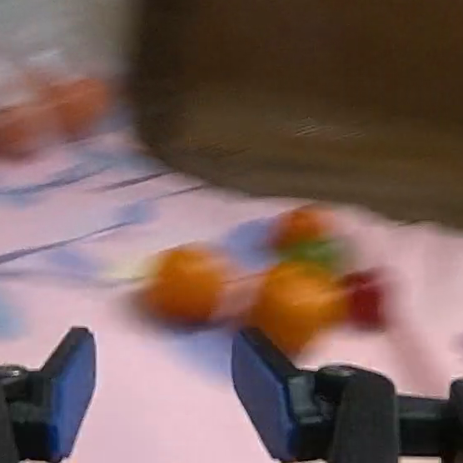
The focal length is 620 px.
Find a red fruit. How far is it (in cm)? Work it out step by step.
Location: (364, 288)
Opposite edges: (359, 270), (372, 329)
Size in pixels = sqrt((372 - 359)^2 + (329 - 270)^2) = 60 px
Actual size: about 2.7 cm
Distance = focal length * actual size / size in pixels = 620 * 2.7 / 60 = 27.9 cm
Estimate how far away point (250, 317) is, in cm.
23.7
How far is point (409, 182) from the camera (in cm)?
38.6
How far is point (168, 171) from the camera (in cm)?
35.2
